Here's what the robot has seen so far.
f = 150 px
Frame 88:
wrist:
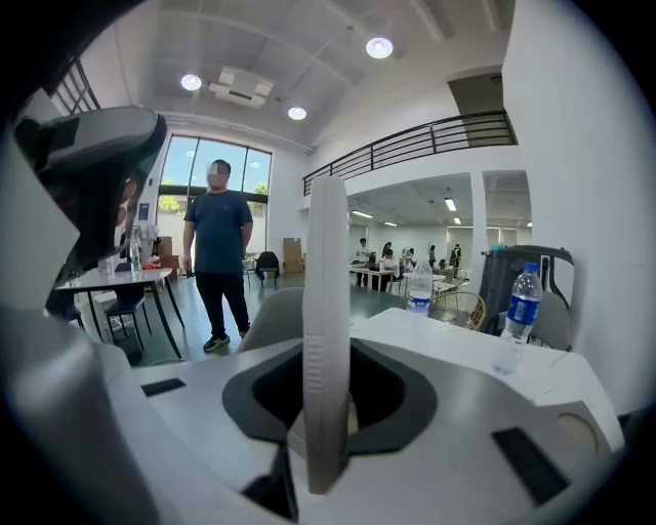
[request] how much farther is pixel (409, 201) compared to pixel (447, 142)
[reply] 1.84m
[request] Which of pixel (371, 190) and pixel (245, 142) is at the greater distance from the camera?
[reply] Pixel (245, 142)
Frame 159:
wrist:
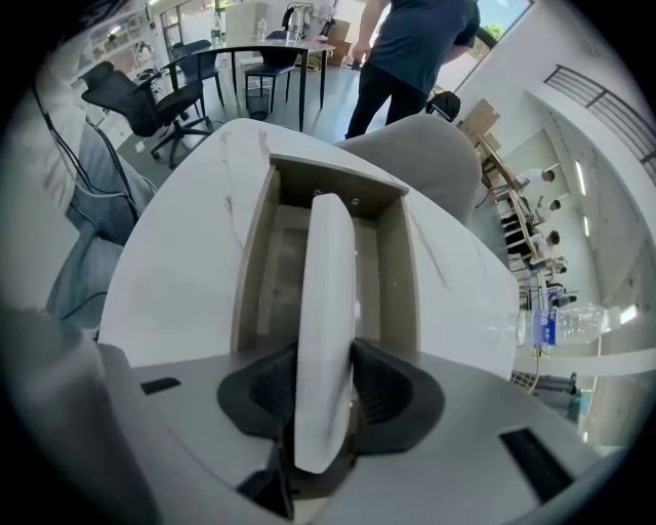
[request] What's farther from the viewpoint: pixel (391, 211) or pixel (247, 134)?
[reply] Pixel (247, 134)
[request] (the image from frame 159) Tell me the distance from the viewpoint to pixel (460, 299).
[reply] 0.19m
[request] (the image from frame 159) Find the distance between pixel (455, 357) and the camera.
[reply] 0.16m
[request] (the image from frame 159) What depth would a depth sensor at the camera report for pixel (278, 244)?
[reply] 0.13m
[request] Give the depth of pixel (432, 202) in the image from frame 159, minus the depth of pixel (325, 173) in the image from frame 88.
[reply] -4.40m
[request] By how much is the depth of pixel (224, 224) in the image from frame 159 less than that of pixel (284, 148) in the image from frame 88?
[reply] 4.71m
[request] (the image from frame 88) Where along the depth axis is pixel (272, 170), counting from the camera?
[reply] 4.78m
